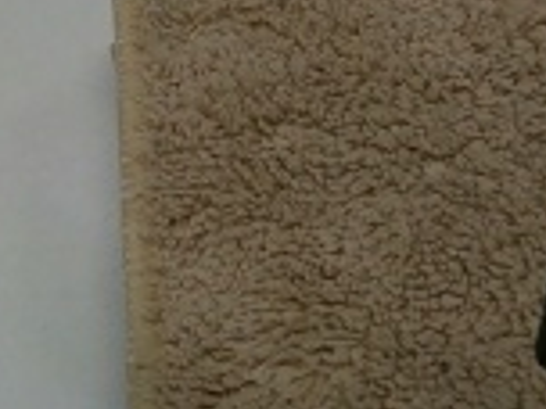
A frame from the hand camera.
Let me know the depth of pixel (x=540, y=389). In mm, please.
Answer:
Around 125 millimetres.
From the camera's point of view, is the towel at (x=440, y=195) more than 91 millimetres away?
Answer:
yep
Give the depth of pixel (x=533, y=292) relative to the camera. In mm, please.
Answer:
Roughly 135 millimetres from the viewpoint.
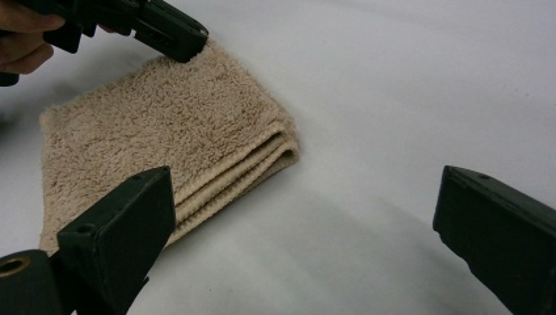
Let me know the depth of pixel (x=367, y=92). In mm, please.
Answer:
Around 158 millimetres.
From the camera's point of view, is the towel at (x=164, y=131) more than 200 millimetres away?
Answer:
nope
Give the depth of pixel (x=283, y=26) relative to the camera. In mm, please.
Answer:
Roughly 207 millimetres from the viewpoint.
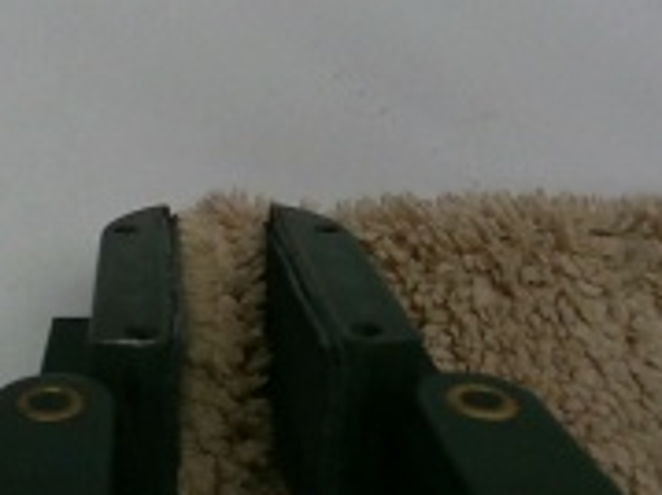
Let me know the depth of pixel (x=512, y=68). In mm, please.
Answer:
Around 153 millimetres.
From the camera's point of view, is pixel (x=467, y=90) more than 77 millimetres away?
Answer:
yep
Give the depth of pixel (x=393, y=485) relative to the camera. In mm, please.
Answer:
Roughly 78 millimetres from the viewpoint.
